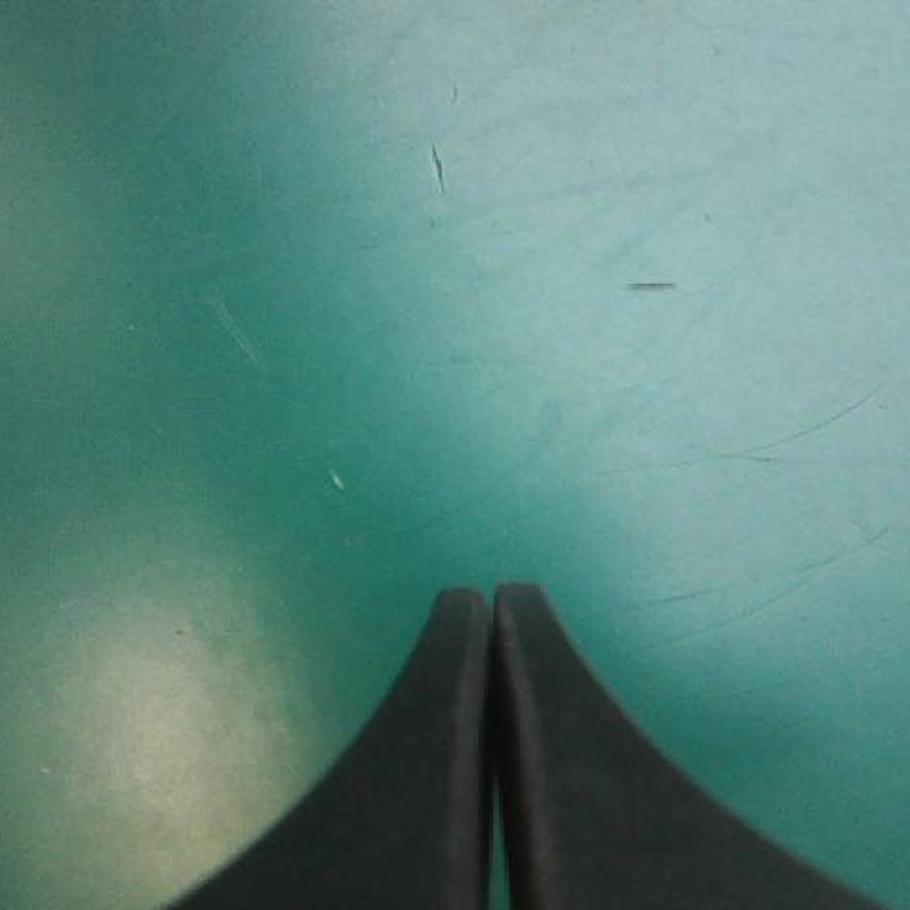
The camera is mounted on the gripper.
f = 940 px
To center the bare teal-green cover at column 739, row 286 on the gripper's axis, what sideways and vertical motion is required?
2.0 in to the right, 1.1 in up

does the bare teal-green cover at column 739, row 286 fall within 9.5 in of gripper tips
yes

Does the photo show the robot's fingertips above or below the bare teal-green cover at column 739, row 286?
below

